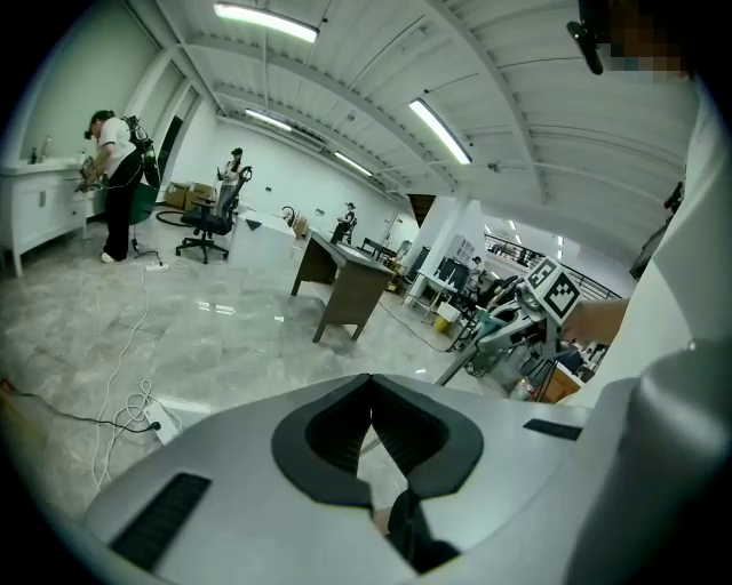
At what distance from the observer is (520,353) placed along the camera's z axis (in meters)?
2.63

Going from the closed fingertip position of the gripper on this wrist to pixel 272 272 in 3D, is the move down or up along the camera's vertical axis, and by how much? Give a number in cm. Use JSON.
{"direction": "up", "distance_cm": 29.0}

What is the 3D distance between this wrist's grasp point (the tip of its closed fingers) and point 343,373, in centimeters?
121.8

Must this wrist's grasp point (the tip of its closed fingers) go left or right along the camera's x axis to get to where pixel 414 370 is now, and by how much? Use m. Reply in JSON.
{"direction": "right", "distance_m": 0.459}

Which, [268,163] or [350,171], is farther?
[350,171]

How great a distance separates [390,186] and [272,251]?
14.842ft

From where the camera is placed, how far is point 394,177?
4.30 m

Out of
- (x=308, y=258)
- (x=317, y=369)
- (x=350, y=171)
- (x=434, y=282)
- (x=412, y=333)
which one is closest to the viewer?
(x=317, y=369)

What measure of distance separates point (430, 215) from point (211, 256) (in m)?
4.42

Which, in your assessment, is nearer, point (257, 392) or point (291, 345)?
point (257, 392)

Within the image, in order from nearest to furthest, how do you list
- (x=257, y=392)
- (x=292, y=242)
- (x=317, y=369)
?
(x=257, y=392), (x=317, y=369), (x=292, y=242)

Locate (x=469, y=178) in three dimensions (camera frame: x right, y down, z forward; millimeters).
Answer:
(2015, -2203, 2752)

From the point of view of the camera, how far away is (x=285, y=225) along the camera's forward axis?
2.33m

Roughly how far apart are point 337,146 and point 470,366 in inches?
222.00

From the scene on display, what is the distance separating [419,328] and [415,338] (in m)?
0.41

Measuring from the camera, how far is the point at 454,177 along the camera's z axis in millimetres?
3025

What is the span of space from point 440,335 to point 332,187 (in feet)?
16.34

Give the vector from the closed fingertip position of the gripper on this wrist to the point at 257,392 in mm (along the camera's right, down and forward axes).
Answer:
(-584, 487, 643)

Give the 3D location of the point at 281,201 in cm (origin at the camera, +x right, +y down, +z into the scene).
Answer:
(-248.0, -262.3, 445.7)

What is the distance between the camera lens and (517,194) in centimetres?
219.0

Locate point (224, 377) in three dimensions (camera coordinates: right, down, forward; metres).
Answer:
(-0.755, 0.464, 0.712)

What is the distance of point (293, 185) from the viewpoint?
4.36 metres

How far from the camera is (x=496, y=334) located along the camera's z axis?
0.24 metres

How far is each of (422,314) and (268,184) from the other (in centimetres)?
531.3

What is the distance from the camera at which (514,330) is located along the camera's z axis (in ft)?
0.72

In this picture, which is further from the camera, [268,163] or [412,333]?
[268,163]

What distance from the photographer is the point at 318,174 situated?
446.1 centimetres
